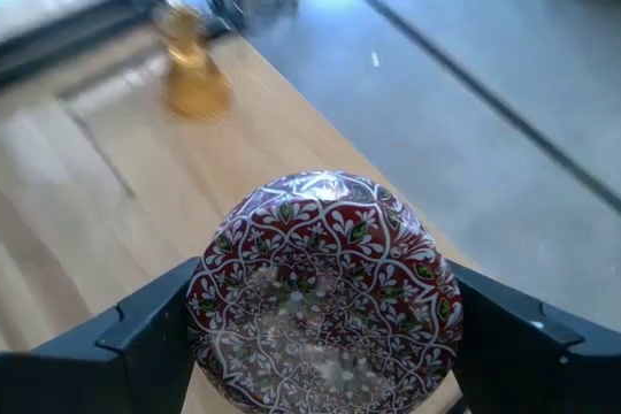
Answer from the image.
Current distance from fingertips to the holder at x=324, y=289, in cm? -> approx 3.1 cm
